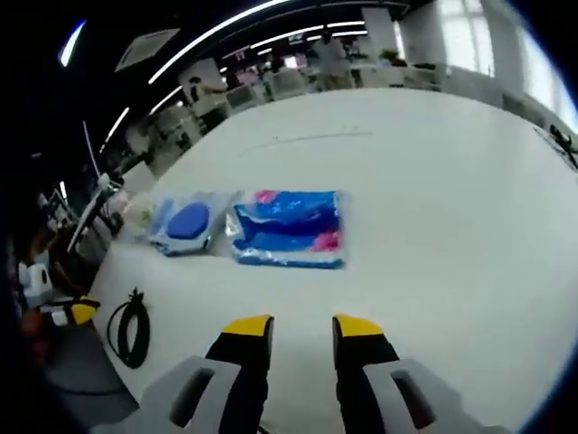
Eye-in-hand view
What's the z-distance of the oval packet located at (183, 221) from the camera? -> Roughly 28.7 cm.
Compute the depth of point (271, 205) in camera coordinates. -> Roughly 23.8 cm.
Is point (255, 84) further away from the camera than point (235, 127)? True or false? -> True.
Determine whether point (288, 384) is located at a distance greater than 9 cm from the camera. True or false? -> True.
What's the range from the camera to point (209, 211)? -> Roughly 28.5 cm.
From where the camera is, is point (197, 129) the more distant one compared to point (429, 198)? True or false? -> True.
